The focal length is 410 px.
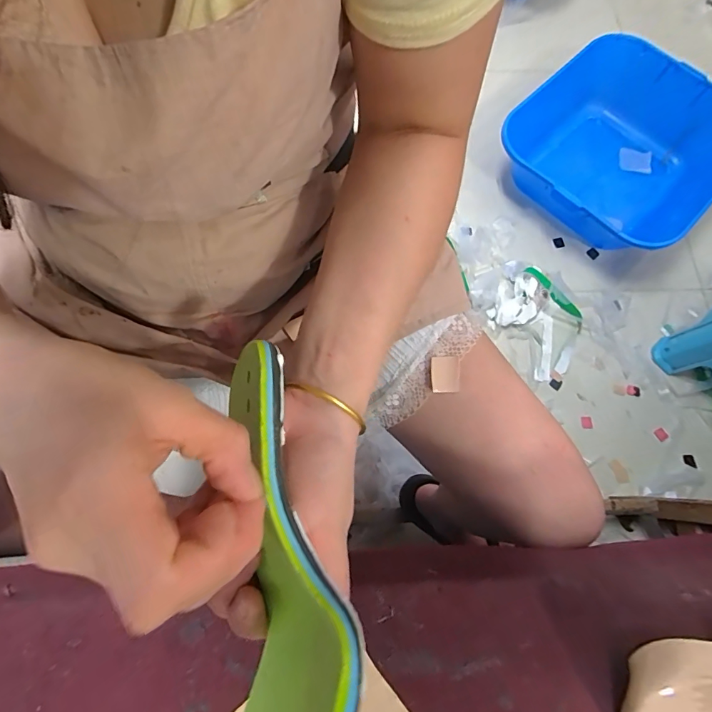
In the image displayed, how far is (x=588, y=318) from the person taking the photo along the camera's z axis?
3.501ft

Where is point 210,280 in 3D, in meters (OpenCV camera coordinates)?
(-0.113, -0.059, 0.318)

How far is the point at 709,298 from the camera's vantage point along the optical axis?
3.543 ft

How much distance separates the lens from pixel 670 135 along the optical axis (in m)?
1.14

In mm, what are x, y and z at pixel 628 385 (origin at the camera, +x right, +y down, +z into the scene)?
(674, 73, 1011)

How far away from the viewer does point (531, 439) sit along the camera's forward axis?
12.77 inches

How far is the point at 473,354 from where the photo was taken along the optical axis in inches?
13.54

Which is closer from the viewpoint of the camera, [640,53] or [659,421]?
[659,421]

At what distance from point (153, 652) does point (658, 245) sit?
45.08 inches

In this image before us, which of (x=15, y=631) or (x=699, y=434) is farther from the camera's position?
(x=699, y=434)

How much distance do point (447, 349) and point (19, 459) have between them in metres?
0.28

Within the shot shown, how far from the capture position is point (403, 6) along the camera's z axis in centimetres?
16.7

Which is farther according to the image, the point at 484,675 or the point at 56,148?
the point at 484,675

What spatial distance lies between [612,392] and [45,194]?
1148mm

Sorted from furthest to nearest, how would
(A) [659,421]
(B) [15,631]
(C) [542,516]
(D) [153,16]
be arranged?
(A) [659,421] → (C) [542,516] → (B) [15,631] → (D) [153,16]

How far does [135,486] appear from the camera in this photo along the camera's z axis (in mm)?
127

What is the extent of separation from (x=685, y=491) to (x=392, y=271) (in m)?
1.06

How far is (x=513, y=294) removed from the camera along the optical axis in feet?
3.54

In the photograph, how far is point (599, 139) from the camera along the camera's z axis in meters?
1.24

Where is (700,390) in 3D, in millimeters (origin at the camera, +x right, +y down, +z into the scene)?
(849, 85, 1009)

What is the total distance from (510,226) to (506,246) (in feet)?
0.21

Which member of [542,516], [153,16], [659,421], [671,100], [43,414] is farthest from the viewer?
[671,100]

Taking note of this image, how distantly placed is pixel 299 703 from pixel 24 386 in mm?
151
